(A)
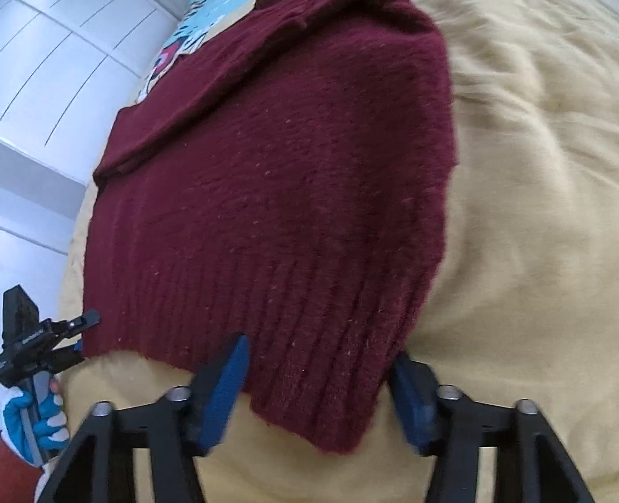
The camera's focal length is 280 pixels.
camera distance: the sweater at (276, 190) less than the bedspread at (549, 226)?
No
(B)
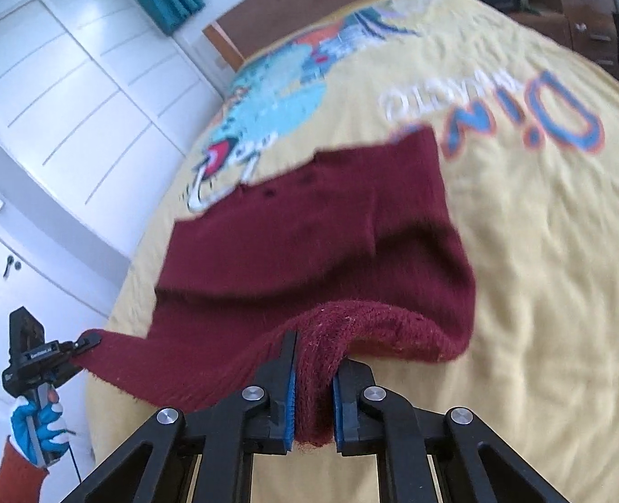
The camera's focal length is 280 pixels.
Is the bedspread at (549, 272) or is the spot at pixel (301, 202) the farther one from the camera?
In this photo, of the bedspread at (549, 272) and the spot at pixel (301, 202), the more distant one is the spot at pixel (301, 202).
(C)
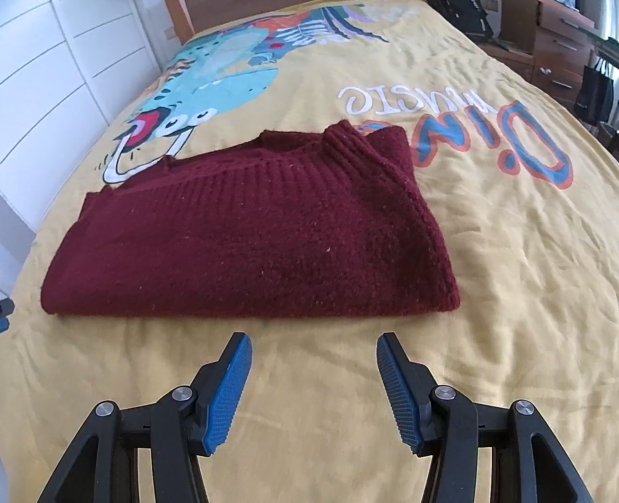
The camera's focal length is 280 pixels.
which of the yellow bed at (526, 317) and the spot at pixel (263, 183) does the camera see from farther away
Of the yellow bed at (526, 317) and the spot at pixel (263, 183), the one with the larger depth is the spot at pixel (263, 183).
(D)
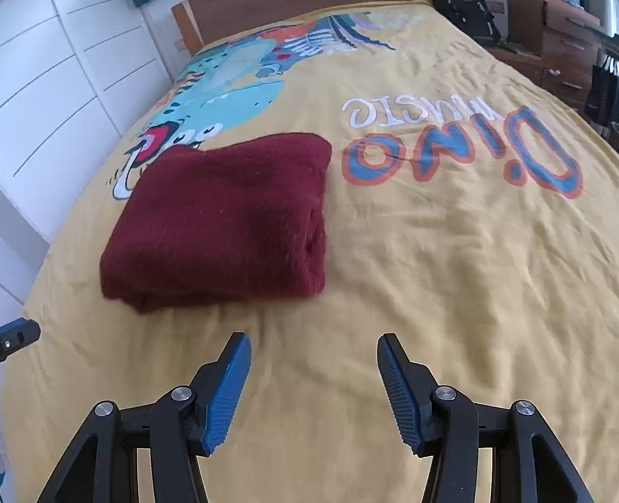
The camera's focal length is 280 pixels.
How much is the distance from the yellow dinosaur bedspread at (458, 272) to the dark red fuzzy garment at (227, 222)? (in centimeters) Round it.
A string stretched from the yellow dinosaur bedspread at (458, 272) to the dark red fuzzy garment at (227, 222) would measure 19 cm.
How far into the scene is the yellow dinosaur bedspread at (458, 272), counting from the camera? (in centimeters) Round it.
In this image, the depth of the yellow dinosaur bedspread at (458, 272) is roughly 21 cm.
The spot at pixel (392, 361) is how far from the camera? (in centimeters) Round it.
As far as I can tell, the spot at pixel (392, 361) is 9 cm from the camera.
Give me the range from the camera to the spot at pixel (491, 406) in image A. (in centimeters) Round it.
The picture puts the spot at pixel (491, 406) in image A at a depth of 6 cm.
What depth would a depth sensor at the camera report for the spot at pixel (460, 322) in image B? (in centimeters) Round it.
The spot at pixel (460, 322) in image B is at a depth of 18 cm.
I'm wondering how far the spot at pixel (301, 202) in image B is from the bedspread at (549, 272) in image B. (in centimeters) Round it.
The segment joining the bedspread at (549, 272) in image B and the spot at pixel (301, 202) in image B has a length of 30 cm.
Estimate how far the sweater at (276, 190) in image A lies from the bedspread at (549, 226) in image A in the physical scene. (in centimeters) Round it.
The bedspread at (549, 226) in image A and the sweater at (276, 190) in image A are 13 cm apart.
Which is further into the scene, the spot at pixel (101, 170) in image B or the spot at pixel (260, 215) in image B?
Between the spot at pixel (101, 170) in image B and the spot at pixel (260, 215) in image B, the one lying at greater depth is the spot at pixel (101, 170) in image B.
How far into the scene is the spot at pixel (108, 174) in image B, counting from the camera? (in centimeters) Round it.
The distance from the camera to the spot at pixel (108, 174) in image B is 103 cm.
